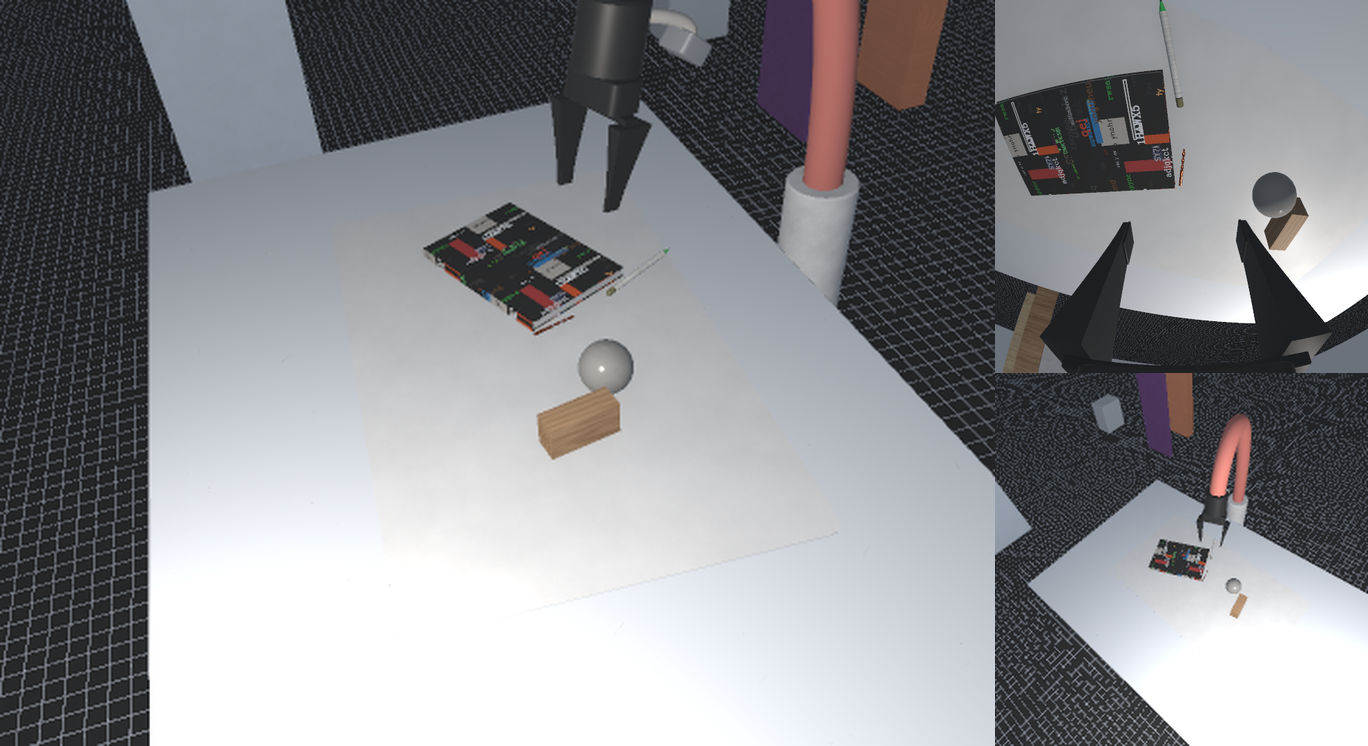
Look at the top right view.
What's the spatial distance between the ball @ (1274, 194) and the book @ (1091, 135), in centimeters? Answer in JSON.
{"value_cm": 21.6}
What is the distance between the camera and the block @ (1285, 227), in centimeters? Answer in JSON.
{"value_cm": 32.4}
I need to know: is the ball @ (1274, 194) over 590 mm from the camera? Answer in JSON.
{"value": false}
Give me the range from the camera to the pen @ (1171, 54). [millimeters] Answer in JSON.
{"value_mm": 218}
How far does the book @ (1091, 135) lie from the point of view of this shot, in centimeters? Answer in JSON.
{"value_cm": 26.7}
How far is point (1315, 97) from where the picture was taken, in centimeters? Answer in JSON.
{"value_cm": 24.7}
